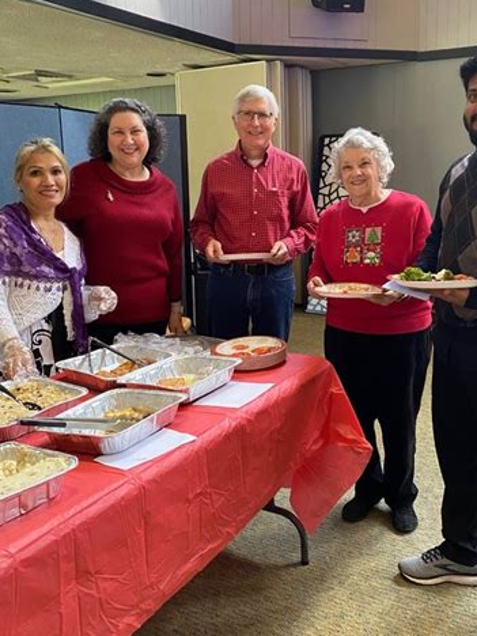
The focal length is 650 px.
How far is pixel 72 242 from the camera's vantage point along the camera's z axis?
209 cm

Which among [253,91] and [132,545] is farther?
[253,91]

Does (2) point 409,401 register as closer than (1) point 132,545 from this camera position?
No

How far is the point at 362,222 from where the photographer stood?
219 cm

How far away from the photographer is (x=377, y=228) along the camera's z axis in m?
2.17

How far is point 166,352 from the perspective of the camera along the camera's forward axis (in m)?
1.90

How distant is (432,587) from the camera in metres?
2.04

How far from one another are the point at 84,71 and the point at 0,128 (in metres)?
3.19

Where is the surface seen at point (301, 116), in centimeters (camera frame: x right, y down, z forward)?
(59, -191, 606)

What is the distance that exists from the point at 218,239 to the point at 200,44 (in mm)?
3152

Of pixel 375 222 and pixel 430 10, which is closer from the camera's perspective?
pixel 375 222

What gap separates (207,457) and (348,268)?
3.29 feet

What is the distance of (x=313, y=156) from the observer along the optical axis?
6.34m

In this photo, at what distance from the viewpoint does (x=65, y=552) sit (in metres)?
1.11

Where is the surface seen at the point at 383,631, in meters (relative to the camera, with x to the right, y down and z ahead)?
(0.41, 0.88, 1.85)

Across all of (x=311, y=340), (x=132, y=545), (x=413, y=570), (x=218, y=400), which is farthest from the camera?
(x=311, y=340)

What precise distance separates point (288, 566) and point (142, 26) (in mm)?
3830

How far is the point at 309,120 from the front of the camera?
6208 millimetres

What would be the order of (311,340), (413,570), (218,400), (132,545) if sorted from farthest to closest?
1. (311,340)
2. (413,570)
3. (218,400)
4. (132,545)

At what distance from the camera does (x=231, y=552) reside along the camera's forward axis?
2.27 metres

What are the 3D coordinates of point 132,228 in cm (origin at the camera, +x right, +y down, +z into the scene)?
(-36, -30, 220)

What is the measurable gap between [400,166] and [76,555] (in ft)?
18.4

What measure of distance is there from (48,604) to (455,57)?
5.73 meters
